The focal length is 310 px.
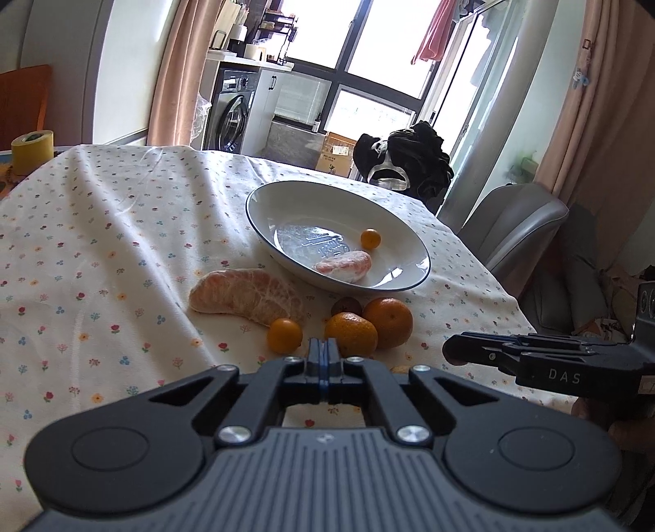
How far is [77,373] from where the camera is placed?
5.47 inches

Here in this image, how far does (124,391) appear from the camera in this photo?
0.483 feet

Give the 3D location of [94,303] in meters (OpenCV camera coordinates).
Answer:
(-0.174, 0.023, 0.182)

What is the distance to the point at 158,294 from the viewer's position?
0.204m

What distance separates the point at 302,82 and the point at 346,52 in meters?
0.508

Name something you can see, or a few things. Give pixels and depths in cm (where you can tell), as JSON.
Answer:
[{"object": "kumquat", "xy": [285, 336], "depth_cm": 20.4}, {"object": "grey chair", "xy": [512, 229]}]

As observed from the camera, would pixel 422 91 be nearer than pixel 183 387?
No

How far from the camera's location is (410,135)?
122.0cm

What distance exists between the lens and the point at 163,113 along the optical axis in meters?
0.966

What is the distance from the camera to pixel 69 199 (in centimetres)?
26.1

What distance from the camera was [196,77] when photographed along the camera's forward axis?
0.994m

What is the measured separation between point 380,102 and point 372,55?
466 mm

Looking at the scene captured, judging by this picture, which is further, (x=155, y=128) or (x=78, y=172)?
(x=155, y=128)

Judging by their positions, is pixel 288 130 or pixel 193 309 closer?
pixel 193 309

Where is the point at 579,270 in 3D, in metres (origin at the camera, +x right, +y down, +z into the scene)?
(1.200, -0.013, 1.058)

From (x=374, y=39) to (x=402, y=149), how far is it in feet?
5.902

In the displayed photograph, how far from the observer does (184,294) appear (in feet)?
0.740

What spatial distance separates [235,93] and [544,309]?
202.0 cm
